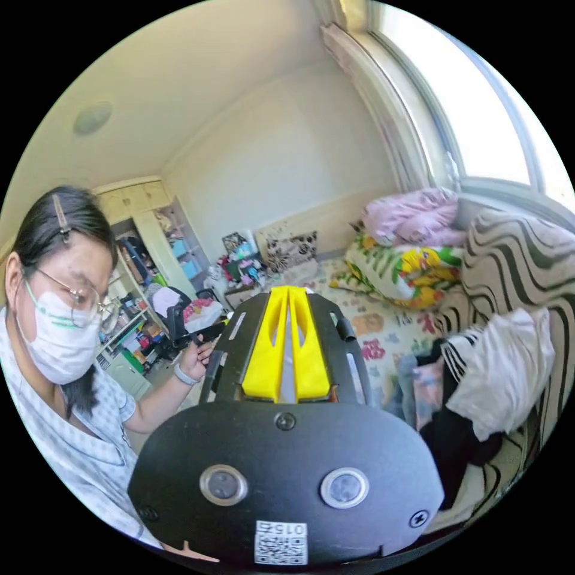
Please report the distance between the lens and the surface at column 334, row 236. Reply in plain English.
I'd estimate 1.94 meters.
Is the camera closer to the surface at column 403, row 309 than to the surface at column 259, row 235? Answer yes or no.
yes
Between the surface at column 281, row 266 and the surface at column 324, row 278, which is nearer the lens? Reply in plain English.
It looks like the surface at column 324, row 278 is nearer.
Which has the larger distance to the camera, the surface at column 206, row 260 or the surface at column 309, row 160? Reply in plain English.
The surface at column 206, row 260, it's more distant.
